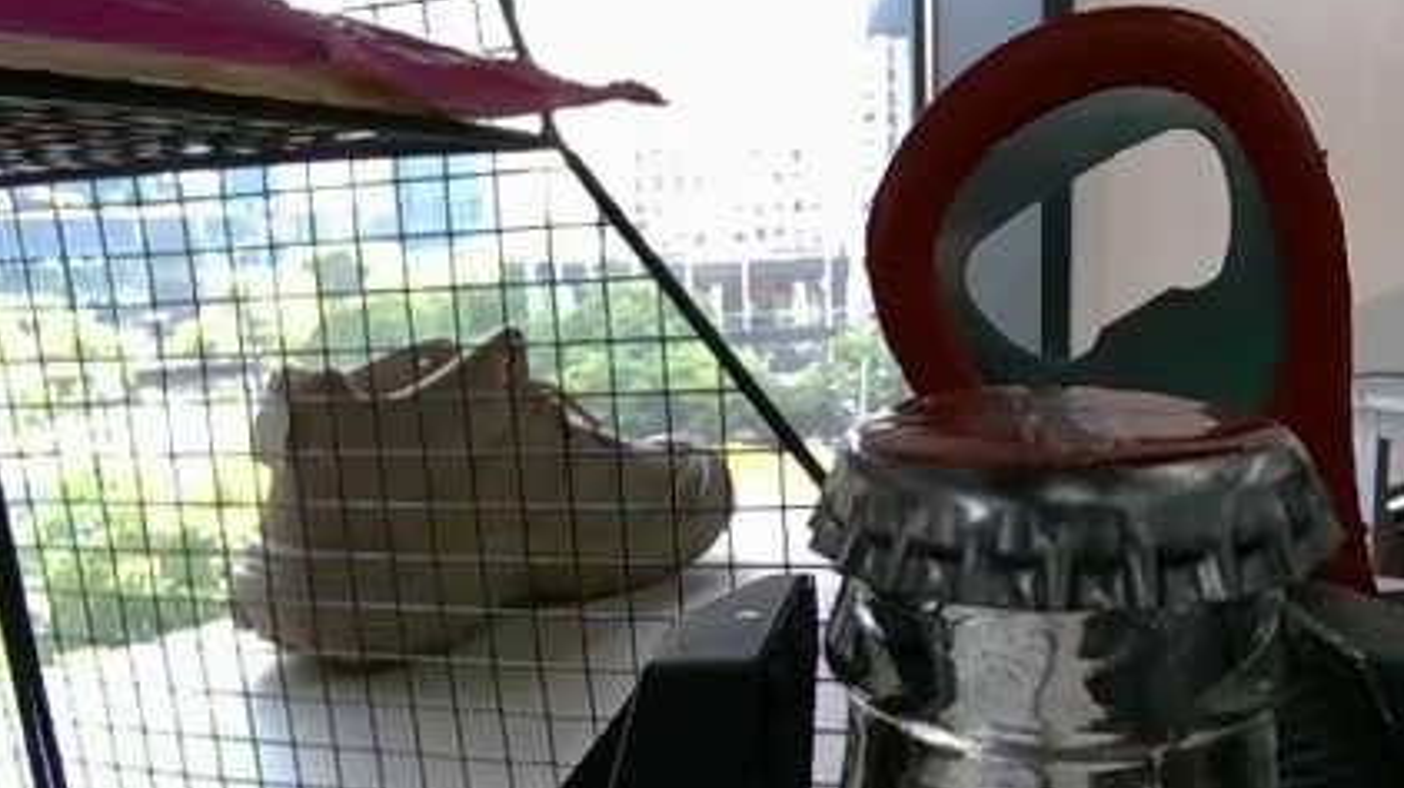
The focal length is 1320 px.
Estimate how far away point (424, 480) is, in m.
0.53
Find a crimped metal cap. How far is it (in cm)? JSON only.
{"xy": [979, 497], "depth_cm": 7.4}
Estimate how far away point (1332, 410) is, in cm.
10.7
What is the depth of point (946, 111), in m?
0.10
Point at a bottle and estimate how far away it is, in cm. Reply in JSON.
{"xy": [1009, 703], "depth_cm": 7.7}
